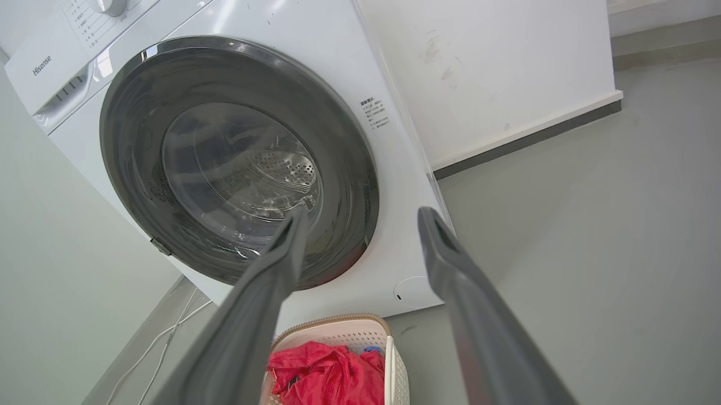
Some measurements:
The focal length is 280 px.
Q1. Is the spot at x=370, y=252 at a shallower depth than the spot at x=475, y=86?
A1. Yes.

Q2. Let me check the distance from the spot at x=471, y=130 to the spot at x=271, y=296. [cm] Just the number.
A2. 107.1

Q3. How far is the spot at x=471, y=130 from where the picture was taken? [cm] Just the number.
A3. 101.7

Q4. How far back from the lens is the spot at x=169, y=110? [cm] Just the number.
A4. 43.4

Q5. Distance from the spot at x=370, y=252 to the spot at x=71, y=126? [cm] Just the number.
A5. 60.1

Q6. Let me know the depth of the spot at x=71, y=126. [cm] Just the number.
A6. 48.4

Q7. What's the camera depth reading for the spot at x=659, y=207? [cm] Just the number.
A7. 60.6

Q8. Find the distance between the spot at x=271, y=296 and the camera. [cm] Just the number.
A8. 7.6

